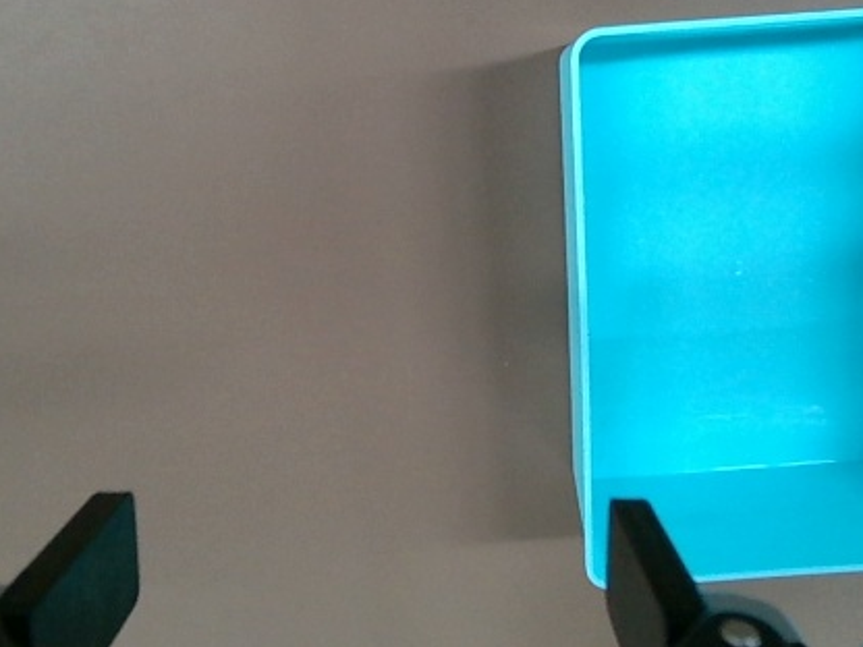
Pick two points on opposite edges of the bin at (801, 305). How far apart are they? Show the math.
Physical size ≈ 33.0 cm
Edges: (808, 13), (827, 573)
Size in the image = sqrt((827 - 808)^2 + (573 - 13)^2) = 560 px
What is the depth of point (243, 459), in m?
0.561
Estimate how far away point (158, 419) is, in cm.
55.4
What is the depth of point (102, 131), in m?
0.508
